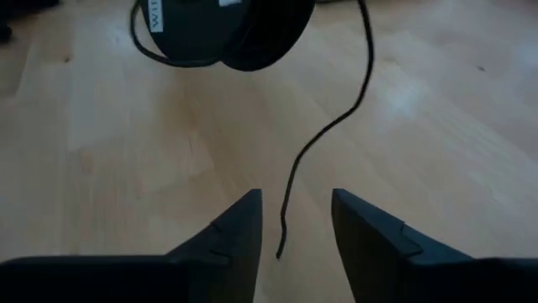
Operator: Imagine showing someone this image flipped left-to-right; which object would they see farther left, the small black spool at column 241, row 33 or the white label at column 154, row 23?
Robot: the small black spool
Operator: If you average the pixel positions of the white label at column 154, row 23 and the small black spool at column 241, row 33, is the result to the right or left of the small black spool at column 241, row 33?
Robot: left
